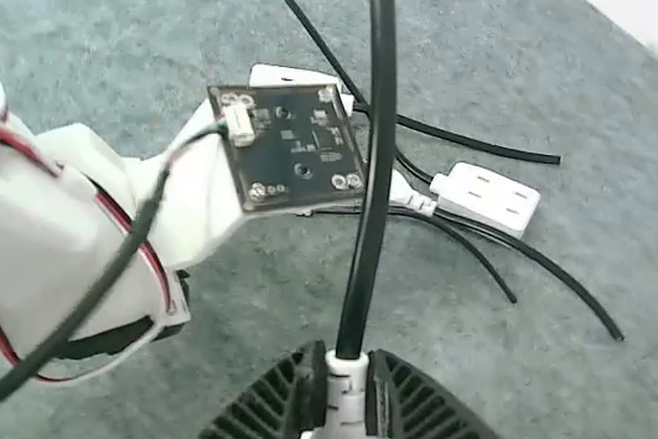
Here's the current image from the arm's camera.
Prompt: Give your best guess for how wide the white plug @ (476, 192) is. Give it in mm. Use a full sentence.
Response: The breadth of the white plug @ (476, 192) is about 31 mm.

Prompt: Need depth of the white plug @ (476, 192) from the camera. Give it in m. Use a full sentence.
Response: Looking through the camera, the white plug @ (476, 192) is about 0.321 m away.

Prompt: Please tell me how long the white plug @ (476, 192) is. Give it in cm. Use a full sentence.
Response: The longest side of the white plug @ (476, 192) is approximately 6.2 cm.

